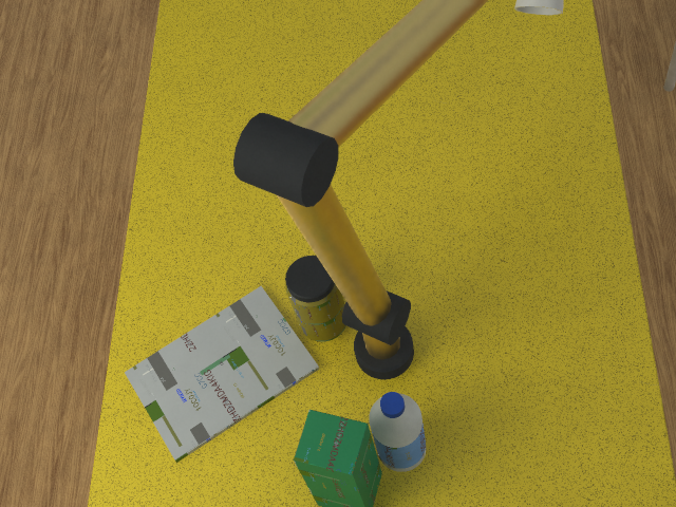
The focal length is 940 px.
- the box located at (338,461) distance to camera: 3.6 feet
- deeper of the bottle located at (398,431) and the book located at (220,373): The book
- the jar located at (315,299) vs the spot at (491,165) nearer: The jar located at (315,299)
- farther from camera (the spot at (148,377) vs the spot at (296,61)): The spot at (296,61)
